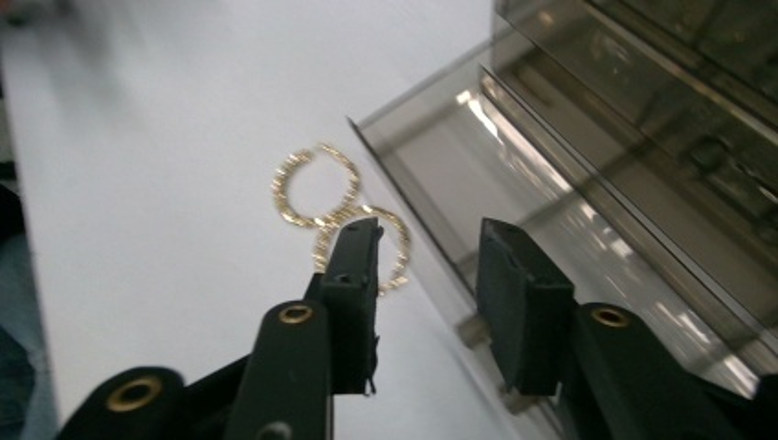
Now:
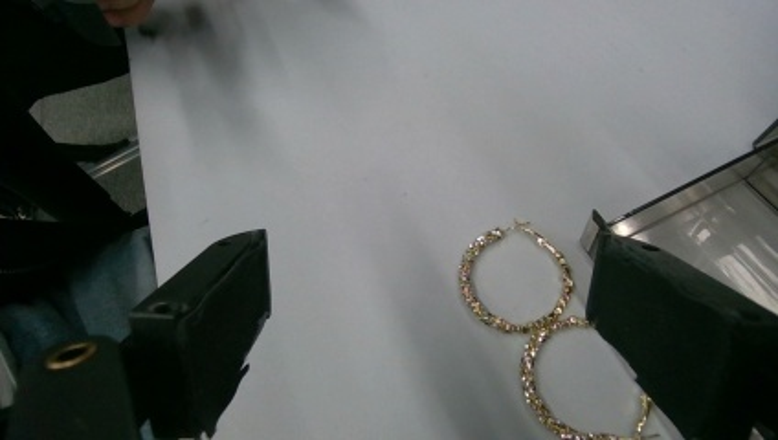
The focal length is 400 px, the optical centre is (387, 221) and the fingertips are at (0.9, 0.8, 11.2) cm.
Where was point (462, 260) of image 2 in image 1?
[278, 179]
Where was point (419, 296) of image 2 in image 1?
[245, 211]
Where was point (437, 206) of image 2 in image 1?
[262, 140]
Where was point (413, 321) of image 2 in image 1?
[241, 231]
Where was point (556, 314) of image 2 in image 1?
[345, 205]
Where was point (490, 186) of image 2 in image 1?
[303, 119]
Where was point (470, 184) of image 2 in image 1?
[288, 120]
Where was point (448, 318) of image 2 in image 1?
[267, 224]
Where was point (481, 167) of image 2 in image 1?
[297, 106]
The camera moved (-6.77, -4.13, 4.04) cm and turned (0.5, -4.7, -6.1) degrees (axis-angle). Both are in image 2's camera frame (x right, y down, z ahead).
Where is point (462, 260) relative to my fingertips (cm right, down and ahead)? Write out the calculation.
Match in image 1: (278, 179)
Lens distortion: small
Corrected for the turn = (278, 179) rotated by (-0.5, 4.7, 6.1) degrees = (317, 174)
Disparity in x = 317 − 462 = -145 px
Pixels from centre = 317 − 387 = -70 px
Depth = (focal length × move right − pixels from centre × move ahead) / disparity = (400 × (-6.77) − (-70) × 4.04) / (-145) = (-2708 − (-282.8)) / (-145) = -2425.2 / (-145) = 16.7 cm
Right of the camera = (x − centre x) × depth / focal length = (462 − 387) × 16.7 / 400 = 3.1 cm
Down from the camera = (y − centre y) × depth / focal length = (260 − 221) × 16.7 / 400 = 1.6 cm
From the fingertips = (right, down, depth) − fingertips = (3.1, 1.6, 16.7) − (0.9, 0.8, 11.2) = (2.2, 0.8, 5.5) cm
Would the fingertips close on that exact spot? no
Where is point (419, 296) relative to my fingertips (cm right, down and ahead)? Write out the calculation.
Match in image 1: (245, 211)
Lens distortion: small
Corrected for the turn = (245, 211) rotated by (-0.5, 4.7, 6.1) degrees = (283, 202)
Disparity in x = 283 − 419 = -136 px
Pixels from centre = 283 − 387 = -104 px
Depth = (focal length × move right − pixels from centre × move ahead) / disparity = (400 × (-6.77) − (-104) × 4.04) / (-136) = (-2708 − (-420.16)) / (-136) = -2287.84 / (-136) = 16.8 cm
Right of the camera = (x − centre x) × depth / focal length = (419 − 387) × 16.8 / 400 = 1.3 cm
Down from the camera = (y − centre y) × depth / focal length = (296 − 221) × 16.8 / 400 = 3.1 cm
From the fingertips = (right, down, depth) − fingertips = (1.3, 3.1, 16.8) − (0.9, 0.8, 11.2) = (0.4, 2.3, 5.6) cm
Would the fingertips close on that exact spot? no
